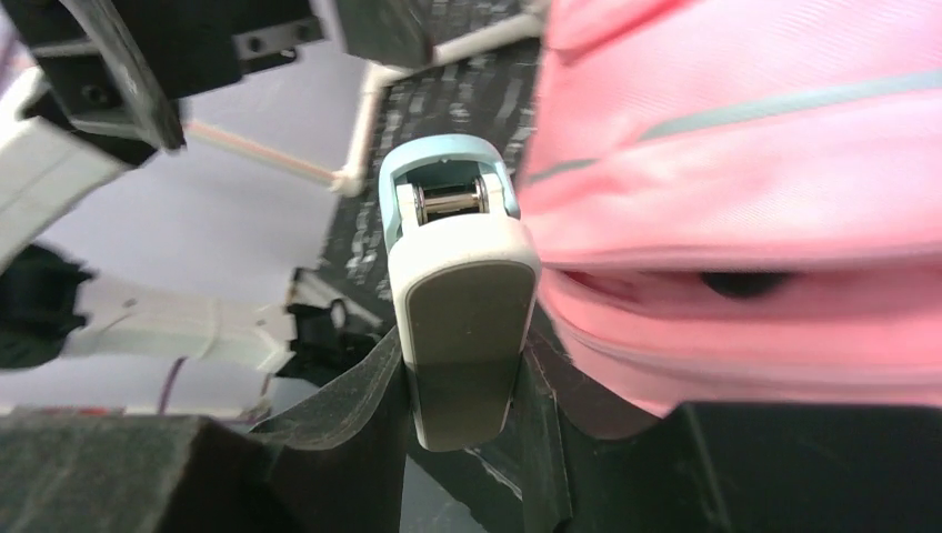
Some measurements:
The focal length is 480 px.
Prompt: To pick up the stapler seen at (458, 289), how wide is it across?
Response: About 0.028 metres.

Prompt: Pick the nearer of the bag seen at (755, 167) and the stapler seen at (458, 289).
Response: The stapler.

